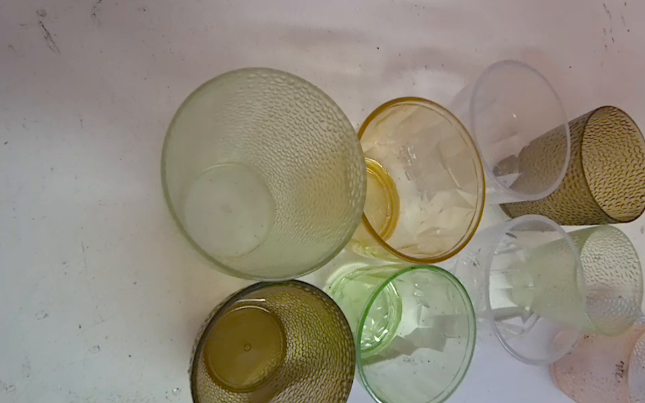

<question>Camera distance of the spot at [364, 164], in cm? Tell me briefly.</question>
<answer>19.8 cm, roughly.</answer>
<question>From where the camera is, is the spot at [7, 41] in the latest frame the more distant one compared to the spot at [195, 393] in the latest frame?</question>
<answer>Yes.</answer>
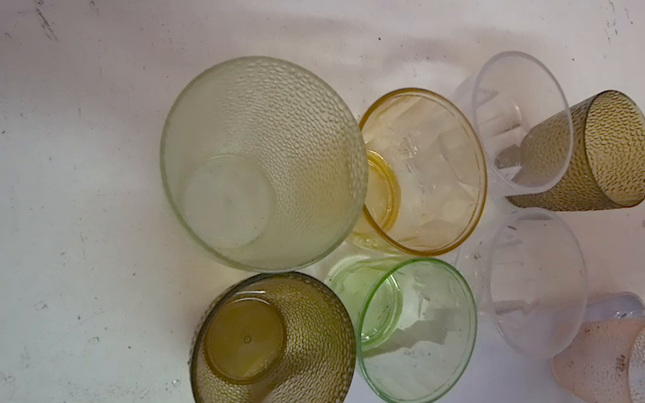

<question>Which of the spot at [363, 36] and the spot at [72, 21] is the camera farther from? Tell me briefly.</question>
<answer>The spot at [363, 36] is further away.</answer>
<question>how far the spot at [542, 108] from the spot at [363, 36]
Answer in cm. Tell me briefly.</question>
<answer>I'd say 13.7 cm.</answer>
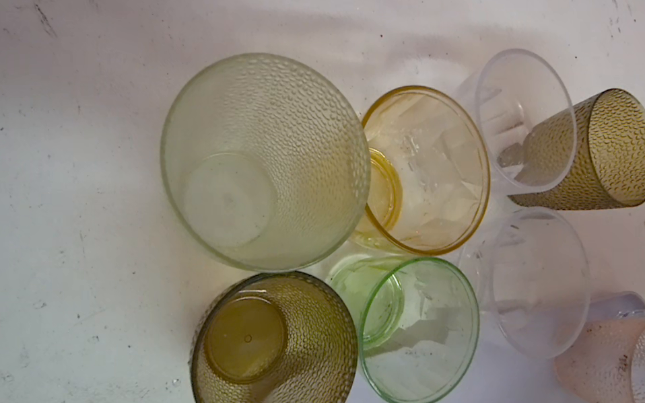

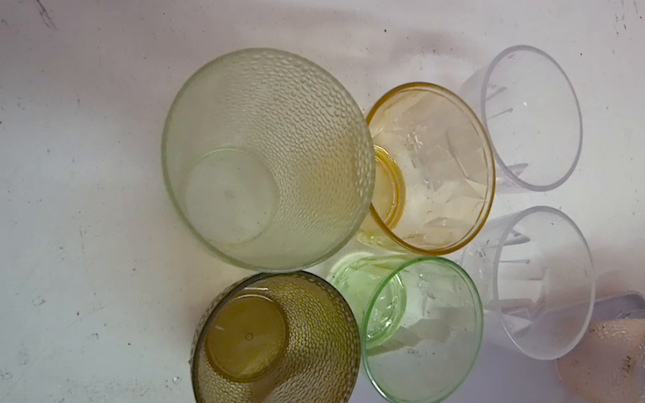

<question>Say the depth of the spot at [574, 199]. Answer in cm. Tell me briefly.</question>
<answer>It's roughly 37.5 cm from the lens.</answer>
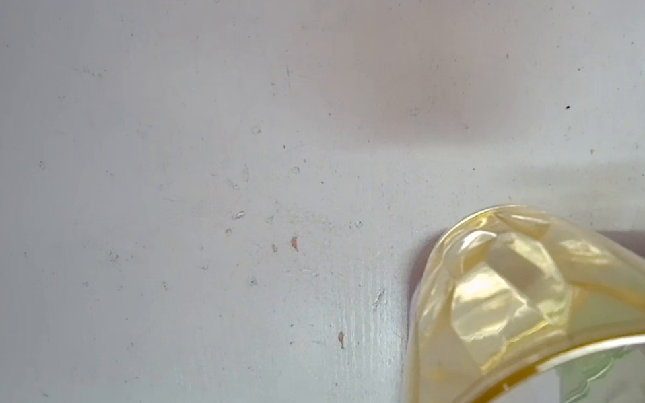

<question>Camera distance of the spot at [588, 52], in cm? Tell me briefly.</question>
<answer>It's roughly 21.4 cm from the lens.</answer>
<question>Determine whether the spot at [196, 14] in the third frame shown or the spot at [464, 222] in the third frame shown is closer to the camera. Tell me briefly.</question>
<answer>The spot at [464, 222] in the third frame shown is closer.</answer>
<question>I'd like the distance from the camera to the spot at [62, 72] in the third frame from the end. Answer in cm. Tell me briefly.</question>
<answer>The depth is 26.2 cm.</answer>
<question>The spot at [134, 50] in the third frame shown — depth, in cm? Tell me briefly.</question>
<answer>I'd estimate 27.5 cm.</answer>
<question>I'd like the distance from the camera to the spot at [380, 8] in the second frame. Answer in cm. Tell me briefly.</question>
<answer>Maybe 33.9 cm.</answer>
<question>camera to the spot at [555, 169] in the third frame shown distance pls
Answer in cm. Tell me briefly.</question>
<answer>The depth is 27.5 cm.</answer>
